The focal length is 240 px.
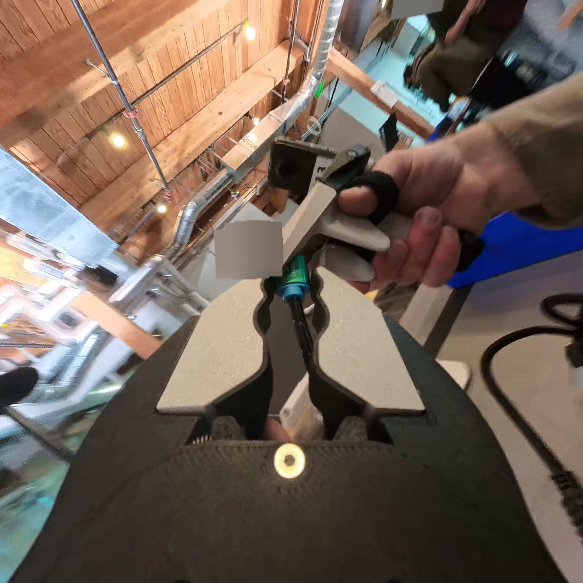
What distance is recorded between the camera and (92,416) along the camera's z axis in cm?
422.6

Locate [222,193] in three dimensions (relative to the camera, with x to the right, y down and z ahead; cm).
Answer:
(-124.7, -176.0, 439.7)

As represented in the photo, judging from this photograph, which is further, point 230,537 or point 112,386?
point 112,386

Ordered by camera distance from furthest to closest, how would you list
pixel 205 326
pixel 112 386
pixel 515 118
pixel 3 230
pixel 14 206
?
pixel 112 386
pixel 3 230
pixel 14 206
pixel 515 118
pixel 205 326

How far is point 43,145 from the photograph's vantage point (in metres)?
2.101

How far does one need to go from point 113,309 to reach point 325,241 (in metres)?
2.957

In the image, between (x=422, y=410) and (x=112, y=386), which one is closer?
(x=422, y=410)

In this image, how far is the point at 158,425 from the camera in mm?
59

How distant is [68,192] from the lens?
2517 mm

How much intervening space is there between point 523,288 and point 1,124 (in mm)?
2677

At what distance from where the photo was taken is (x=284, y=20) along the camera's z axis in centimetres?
354.9

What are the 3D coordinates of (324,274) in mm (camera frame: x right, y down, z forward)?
(16, -8, 118)

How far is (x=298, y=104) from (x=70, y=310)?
425.1 cm

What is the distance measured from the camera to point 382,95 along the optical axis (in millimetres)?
3802

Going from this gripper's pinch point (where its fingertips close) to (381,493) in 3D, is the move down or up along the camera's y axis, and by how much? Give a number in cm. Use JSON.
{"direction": "down", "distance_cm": 4.7}

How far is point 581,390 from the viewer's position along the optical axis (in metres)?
0.223

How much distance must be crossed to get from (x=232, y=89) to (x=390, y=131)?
2474mm

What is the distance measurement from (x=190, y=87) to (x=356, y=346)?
3.974 m

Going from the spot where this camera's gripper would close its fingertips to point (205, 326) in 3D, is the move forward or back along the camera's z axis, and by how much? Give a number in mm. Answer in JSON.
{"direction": "back", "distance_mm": 55}

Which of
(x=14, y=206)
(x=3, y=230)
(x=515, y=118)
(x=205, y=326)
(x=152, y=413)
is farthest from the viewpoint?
(x=3, y=230)

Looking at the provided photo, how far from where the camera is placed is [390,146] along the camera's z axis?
2365 mm

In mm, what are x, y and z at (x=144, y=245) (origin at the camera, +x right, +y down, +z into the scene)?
(-2364, -733, 3923)

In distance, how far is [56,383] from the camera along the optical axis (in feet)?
9.412

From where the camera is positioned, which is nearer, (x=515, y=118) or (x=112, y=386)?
(x=515, y=118)

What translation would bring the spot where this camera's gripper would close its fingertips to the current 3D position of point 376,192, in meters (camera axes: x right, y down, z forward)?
(0.053, -0.052, 0.012)

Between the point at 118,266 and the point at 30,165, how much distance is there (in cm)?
104.5

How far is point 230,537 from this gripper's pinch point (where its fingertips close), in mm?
115
